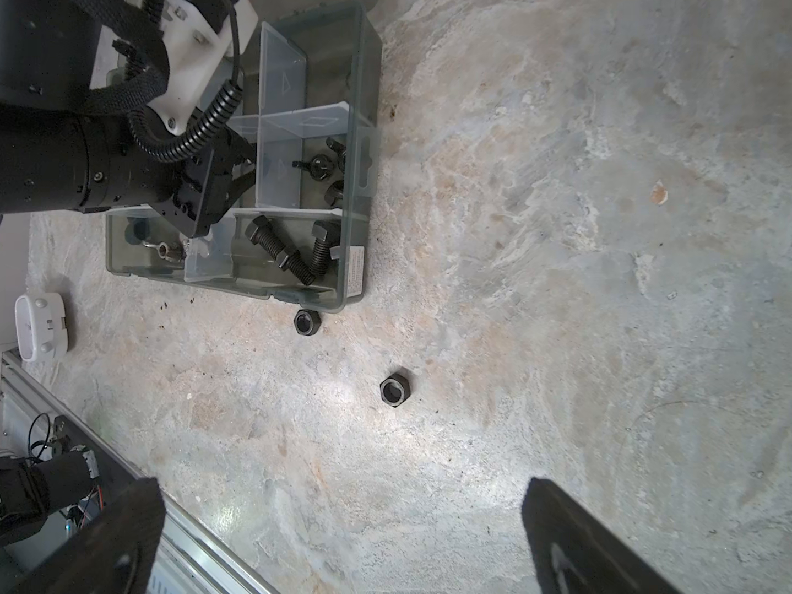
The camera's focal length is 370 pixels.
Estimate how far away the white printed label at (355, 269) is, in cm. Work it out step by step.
Physical size ≈ 3.6 cm
Opposite edges: (354, 295), (356, 246)
Size in the image = √((356 − 354)² + (295 − 246)²) = 49 px
Distance from the camera = focal length × physical size / size in the image = 370 × 3.6 / 49 = 27.2 cm
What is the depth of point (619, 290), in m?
0.221
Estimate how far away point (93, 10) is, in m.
0.154
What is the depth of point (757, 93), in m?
0.189
